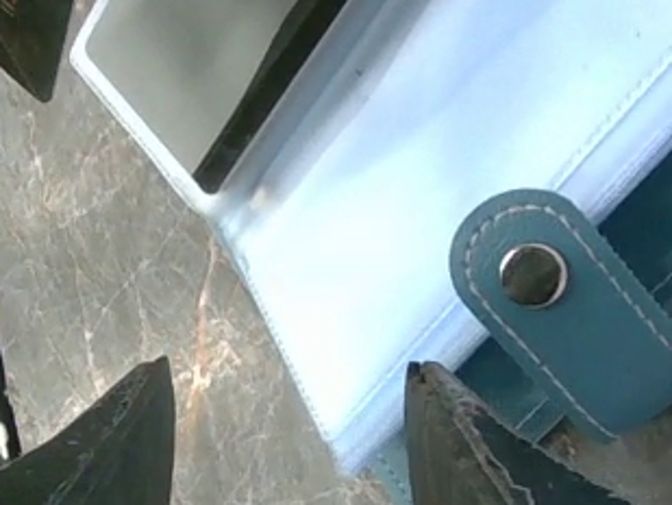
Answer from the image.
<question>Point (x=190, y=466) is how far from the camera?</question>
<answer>22.3 centimetres</answer>
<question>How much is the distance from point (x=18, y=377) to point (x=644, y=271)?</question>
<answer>18.5 centimetres</answer>
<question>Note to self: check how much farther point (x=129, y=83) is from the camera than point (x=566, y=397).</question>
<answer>7.6 centimetres</answer>
